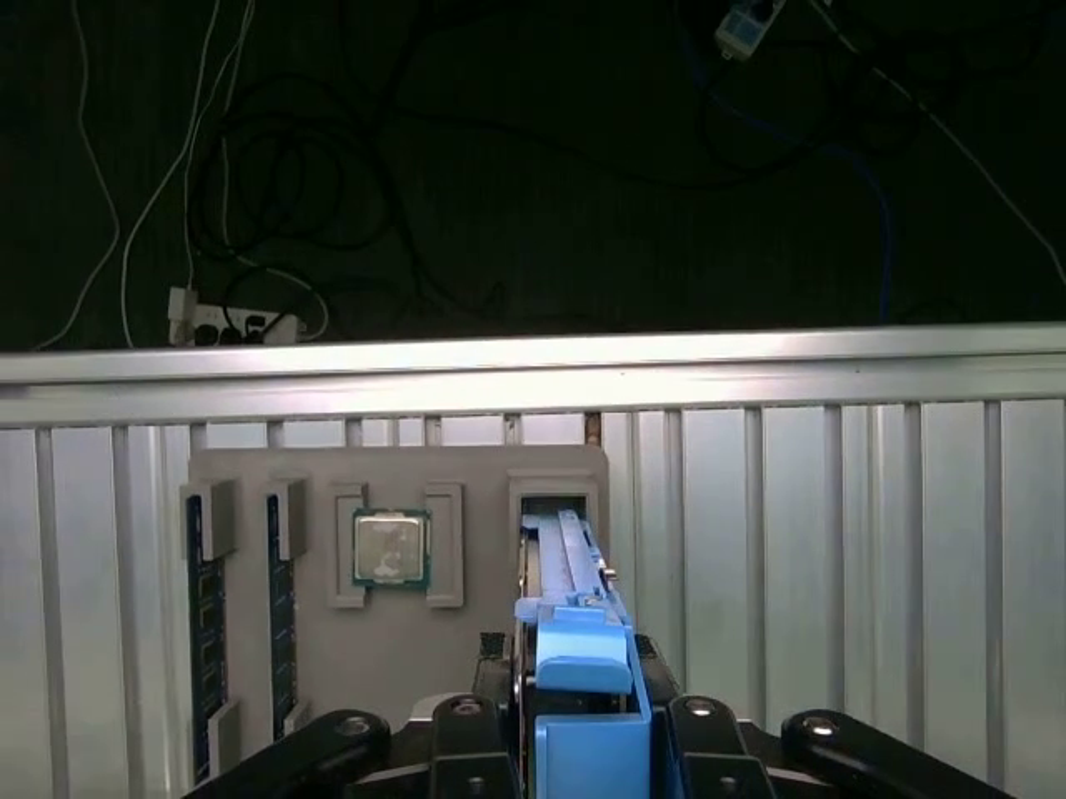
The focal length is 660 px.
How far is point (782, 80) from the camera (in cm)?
113.7
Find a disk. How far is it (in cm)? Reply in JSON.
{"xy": [565, 558], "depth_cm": 20.0}
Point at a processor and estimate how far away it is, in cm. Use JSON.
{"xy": [392, 551], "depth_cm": 31.0}
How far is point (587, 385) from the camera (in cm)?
32.8
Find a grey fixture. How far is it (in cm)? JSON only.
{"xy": [485, 475], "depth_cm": 32.1}
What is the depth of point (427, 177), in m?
1.150
